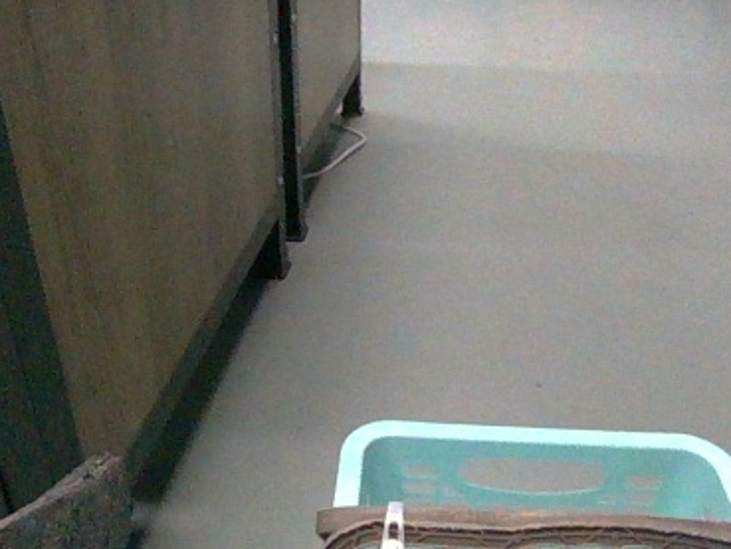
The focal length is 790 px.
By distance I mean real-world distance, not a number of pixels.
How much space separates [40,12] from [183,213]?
303 mm

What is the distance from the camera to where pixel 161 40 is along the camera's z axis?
2.236 feet

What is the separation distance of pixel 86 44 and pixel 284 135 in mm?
644

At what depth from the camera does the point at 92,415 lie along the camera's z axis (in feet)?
1.934

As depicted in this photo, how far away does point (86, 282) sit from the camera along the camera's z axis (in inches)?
22.17

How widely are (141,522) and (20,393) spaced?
0.926 ft

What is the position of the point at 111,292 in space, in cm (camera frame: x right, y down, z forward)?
(-19.4, 1.4, 60.5)

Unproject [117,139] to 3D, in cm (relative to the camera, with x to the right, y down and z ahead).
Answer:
(-18.8, -10.2, 60.3)

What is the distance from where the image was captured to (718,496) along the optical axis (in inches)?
21.72

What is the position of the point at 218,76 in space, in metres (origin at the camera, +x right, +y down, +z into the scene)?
(-0.156, -0.210, 0.851)

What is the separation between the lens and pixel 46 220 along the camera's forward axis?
50.9cm

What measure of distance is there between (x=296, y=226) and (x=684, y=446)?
0.769m

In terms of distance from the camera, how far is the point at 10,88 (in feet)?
1.508

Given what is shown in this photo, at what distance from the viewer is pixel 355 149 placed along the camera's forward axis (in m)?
1.621

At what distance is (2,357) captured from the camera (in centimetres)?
48.5

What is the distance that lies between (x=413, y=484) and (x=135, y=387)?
0.829 feet

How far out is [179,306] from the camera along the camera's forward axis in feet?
2.540

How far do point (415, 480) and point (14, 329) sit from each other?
30.9cm
